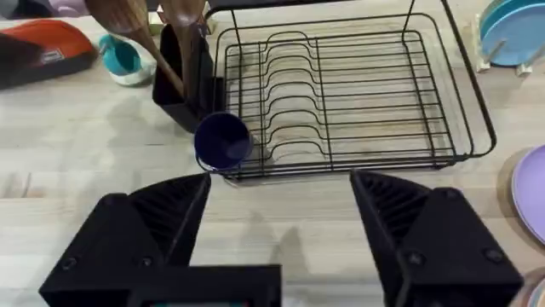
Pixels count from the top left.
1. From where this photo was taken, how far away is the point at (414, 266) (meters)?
~0.112 meters
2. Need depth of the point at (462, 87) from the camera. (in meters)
~0.544 meters
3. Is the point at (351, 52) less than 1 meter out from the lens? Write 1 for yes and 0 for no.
1
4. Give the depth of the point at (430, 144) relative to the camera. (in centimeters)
~50.2 centimeters
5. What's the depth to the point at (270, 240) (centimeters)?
~46.4 centimeters
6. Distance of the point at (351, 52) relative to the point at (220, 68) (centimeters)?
~25.0 centimeters
